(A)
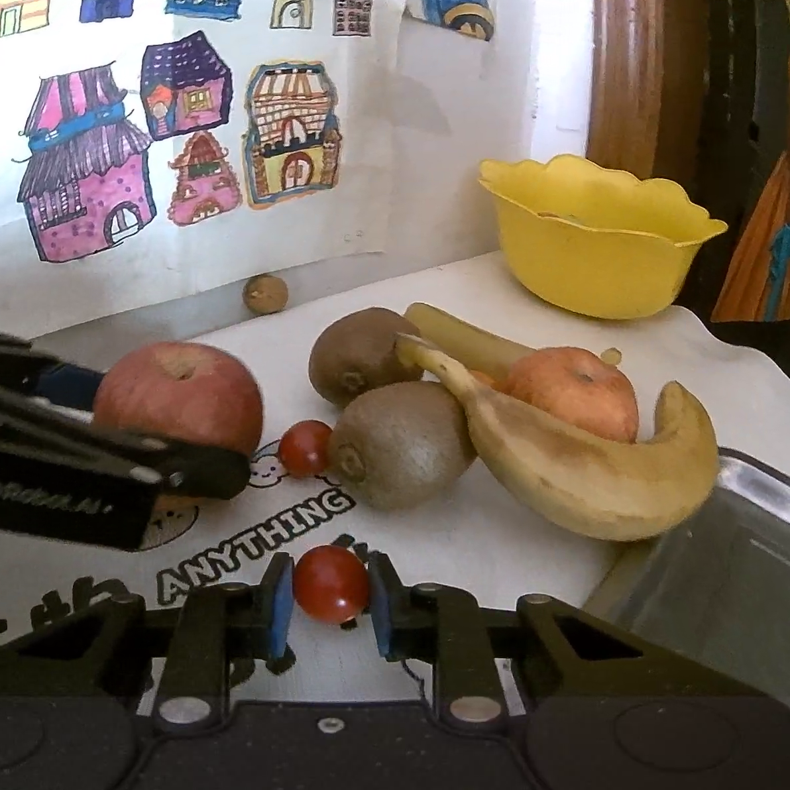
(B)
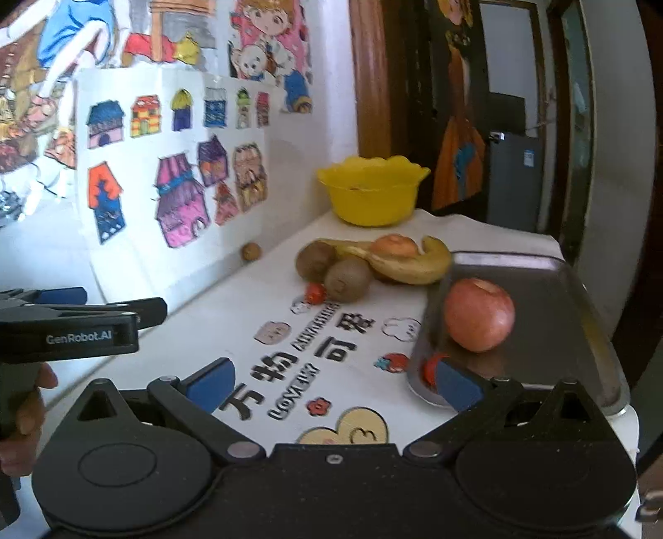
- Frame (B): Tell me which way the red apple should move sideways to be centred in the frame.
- left
